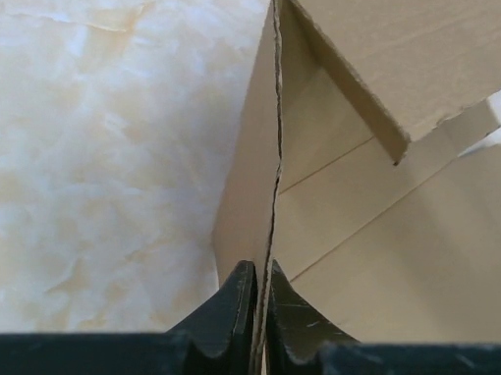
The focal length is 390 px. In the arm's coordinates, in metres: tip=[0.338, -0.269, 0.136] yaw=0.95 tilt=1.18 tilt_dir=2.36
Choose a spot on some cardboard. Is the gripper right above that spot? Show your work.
Cardboard: pixel (428, 245)
Where the gripper would land: (195, 293)
Error right in the picture ≈ 0.202 m
Error up in the picture ≈ 0.047 m
Picture right, in the arm's axes = (cos(yaw), sin(yaw)) = (cos(0.95), sin(0.95)) = (0.582, 0.813)
Picture up, in the arm's axes = (-sin(yaw), cos(yaw)) = (-0.813, 0.582)
Move = error right * picture right + error up * picture up = 0.202 * (0.582, 0.813) + 0.047 * (-0.813, 0.582) = (0.079, 0.192) m
New position = tip + move = (0.338, -0.269) + (0.079, 0.192) = (0.417, -0.077) m
Distance to move = sqrt(0.079^2 + 0.192^2) = 0.208 m
Lined up (within 0.02 m)? 0.208 >= 0.02, so no
